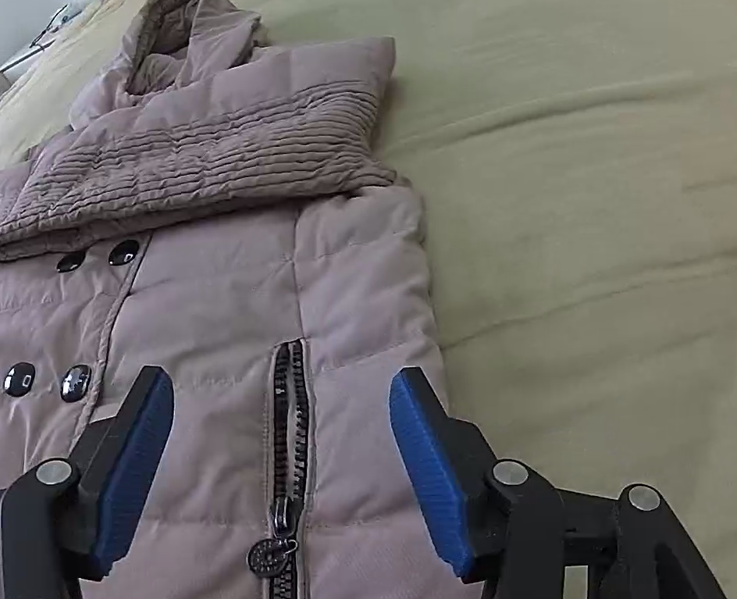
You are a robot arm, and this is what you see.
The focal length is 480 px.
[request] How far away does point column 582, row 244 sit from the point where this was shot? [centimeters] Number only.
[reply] 26.4
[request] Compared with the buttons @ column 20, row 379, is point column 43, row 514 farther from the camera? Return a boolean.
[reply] False
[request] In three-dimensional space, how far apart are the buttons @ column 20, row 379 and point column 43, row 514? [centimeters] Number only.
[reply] 28.7
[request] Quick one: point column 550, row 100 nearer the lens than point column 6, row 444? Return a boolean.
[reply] False
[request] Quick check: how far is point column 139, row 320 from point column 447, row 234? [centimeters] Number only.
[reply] 20.5
